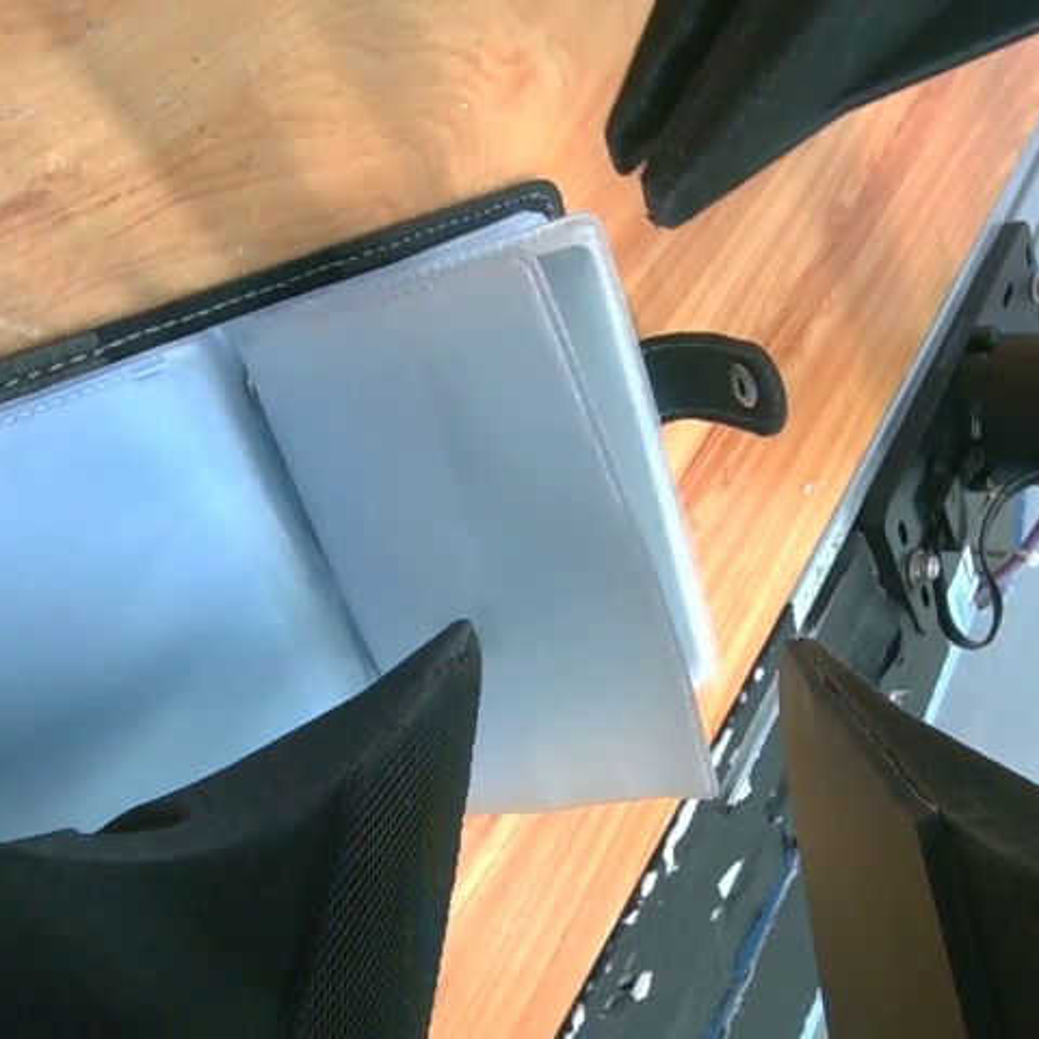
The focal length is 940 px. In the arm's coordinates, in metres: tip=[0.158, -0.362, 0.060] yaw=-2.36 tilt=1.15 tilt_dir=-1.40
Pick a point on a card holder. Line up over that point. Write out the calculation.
Card holder: pixel (59, 594)
Going straight down, the gripper lands at: (635, 645)
Error right in the image ~ -0.069 m
Error up in the image ~ 0.009 m
Image right, in the arm's axes = (cos(yaw), sin(yaw)) = (cos(-2.36), sin(-2.36)) = (-0.710, -0.704)
Image up, in the arm's axes = (-sin(yaw), cos(yaw)) = (0.704, -0.710)
Move = error right * image right + error up * image up = -0.069 * (-0.710, -0.704) + 0.009 * (0.704, -0.710) = (0.055, 0.042) m
Goal = tip + move = (0.158, -0.362) + (0.055, 0.042) = (0.213, -0.320) m
Length of the move = sqrt(0.055**2 + 0.042**2) = 0.069 m
Already lined up (within 0.02 m)? 0.069 >= 0.02, so no
